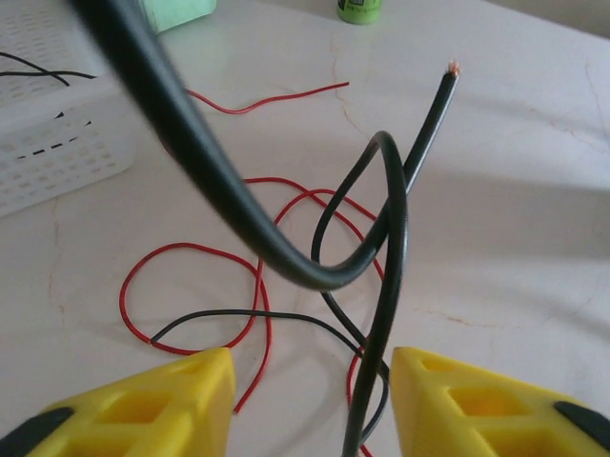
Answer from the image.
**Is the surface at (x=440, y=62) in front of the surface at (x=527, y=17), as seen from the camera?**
yes

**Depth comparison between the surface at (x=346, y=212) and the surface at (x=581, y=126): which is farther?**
the surface at (x=581, y=126)

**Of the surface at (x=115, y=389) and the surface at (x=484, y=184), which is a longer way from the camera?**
the surface at (x=484, y=184)

